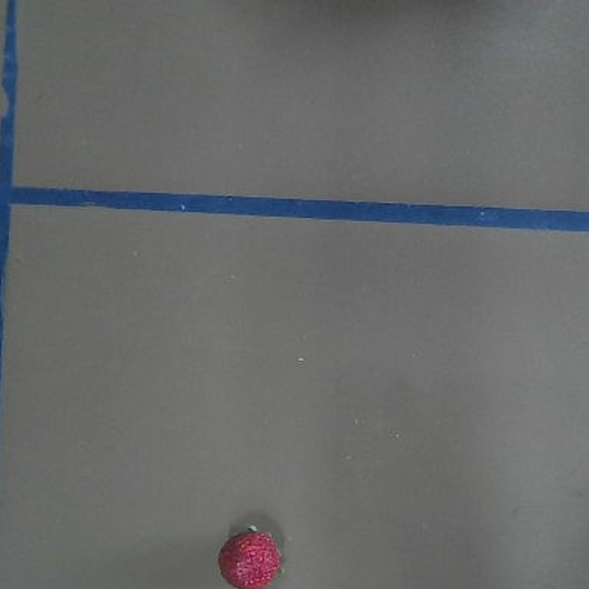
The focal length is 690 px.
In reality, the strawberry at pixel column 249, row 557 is 3.2 centimetres wide.
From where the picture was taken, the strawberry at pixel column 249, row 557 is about 36.0 centimetres away.
